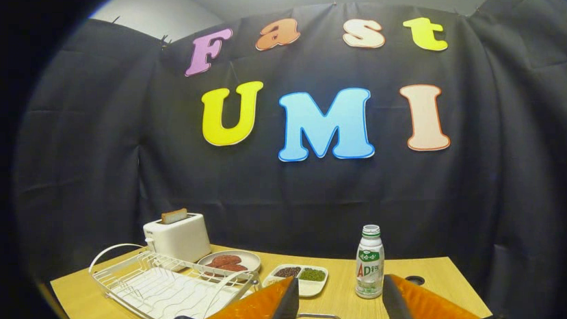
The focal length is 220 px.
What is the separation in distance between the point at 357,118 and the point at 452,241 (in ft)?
2.06

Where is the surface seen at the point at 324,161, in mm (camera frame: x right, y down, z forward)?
(140, 9, 765)

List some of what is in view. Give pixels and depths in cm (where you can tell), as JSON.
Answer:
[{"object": "toaster", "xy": [177, 236], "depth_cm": 57.7}, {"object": "capped bottle", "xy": [369, 262], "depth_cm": 37.4}, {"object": "white wire dish rack", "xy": [162, 285]}, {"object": "divided dish", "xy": [300, 276]}]

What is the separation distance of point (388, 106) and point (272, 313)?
787 millimetres

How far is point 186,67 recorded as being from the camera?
105.0 cm

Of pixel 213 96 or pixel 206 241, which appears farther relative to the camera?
pixel 213 96

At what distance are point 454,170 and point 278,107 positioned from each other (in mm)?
697

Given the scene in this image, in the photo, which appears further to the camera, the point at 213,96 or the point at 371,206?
the point at 213,96

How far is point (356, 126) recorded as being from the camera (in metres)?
0.74

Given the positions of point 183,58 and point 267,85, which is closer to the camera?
point 267,85

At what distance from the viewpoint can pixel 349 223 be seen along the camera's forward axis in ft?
2.35

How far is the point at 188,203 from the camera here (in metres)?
0.94

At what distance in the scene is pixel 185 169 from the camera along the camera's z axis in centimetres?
95.9

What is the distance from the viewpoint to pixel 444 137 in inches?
24.86

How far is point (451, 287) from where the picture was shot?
331mm

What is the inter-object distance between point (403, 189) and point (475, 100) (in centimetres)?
49.9

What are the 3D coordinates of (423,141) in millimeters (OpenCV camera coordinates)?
(466, -87, 659)

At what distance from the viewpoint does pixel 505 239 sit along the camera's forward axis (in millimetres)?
425
